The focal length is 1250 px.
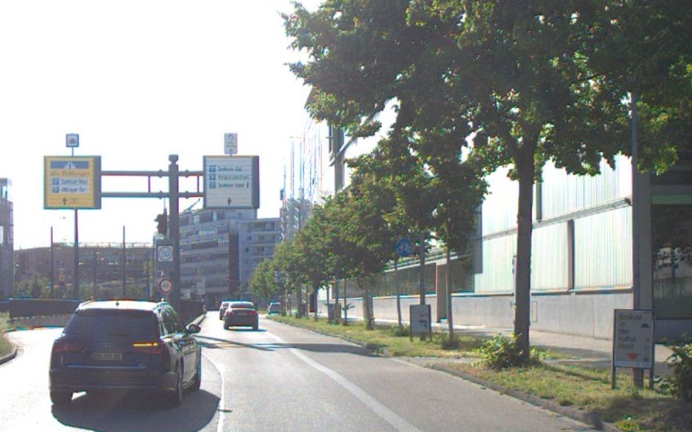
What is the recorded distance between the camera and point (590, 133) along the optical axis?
2323 cm

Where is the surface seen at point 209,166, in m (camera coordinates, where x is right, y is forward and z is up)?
(-6.18, 56.45, 2.14)

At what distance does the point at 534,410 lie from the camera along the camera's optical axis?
18258 mm

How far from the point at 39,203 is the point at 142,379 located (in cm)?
4053

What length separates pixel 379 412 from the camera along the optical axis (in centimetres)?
1761

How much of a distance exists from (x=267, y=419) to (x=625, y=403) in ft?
15.8

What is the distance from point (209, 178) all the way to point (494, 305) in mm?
13979

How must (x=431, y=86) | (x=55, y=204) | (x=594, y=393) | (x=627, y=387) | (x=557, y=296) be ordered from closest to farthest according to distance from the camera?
1. (x=594, y=393)
2. (x=627, y=387)
3. (x=431, y=86)
4. (x=557, y=296)
5. (x=55, y=204)

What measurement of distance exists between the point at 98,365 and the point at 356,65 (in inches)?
319

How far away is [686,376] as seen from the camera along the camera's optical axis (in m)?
15.4

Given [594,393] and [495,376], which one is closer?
[594,393]

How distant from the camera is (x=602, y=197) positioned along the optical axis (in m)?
38.2

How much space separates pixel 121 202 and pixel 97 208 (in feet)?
4.41

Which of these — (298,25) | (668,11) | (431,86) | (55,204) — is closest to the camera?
(668,11)

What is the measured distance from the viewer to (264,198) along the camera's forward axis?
56.3 m

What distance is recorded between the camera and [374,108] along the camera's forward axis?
1077 inches

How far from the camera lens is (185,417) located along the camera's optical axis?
16378 mm

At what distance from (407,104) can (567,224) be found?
20129 mm

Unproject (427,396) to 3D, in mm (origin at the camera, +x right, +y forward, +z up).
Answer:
(1333, 20387, -2827)

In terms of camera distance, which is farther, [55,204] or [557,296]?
[55,204]

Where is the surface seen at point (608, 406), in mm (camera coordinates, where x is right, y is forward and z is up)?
(3576, 17089, -2489)

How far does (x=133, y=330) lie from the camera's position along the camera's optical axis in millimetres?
16541

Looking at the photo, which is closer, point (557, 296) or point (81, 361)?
point (81, 361)
